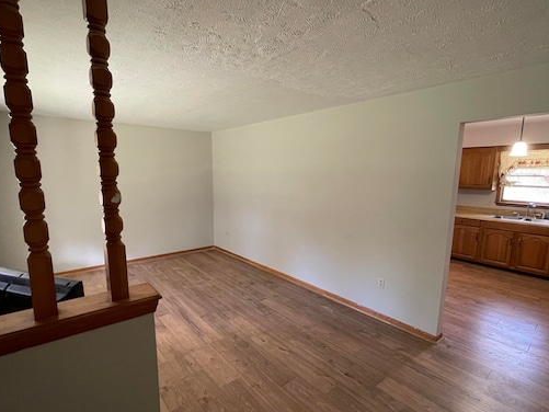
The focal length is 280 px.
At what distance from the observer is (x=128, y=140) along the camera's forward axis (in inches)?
180

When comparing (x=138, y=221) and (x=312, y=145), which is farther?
(x=138, y=221)

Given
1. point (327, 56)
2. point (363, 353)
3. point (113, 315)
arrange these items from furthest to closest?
point (363, 353) > point (327, 56) > point (113, 315)

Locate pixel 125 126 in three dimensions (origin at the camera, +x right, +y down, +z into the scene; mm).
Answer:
(-2384, -1253, 4515)

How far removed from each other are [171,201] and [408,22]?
4.56 meters

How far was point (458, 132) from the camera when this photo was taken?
2.42m

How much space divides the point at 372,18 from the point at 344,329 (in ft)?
8.47

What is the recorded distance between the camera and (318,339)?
104 inches

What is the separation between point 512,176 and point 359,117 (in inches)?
149

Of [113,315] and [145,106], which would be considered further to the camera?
[145,106]

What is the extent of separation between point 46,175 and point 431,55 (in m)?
4.73

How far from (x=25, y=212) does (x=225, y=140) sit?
4.56 meters

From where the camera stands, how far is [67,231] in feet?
13.8

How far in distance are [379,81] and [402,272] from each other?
1791 mm

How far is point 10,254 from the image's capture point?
12.3ft

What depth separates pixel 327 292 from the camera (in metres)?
3.57

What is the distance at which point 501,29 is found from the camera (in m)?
1.54

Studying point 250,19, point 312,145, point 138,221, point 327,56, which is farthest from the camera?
point 138,221

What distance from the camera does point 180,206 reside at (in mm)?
5277

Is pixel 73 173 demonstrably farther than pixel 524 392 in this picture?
Yes

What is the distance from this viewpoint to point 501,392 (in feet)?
6.60

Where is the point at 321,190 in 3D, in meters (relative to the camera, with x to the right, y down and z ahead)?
(0.58, -0.19, 3.55)

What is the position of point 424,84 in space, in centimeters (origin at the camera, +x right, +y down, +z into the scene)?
(128, -102, 248)
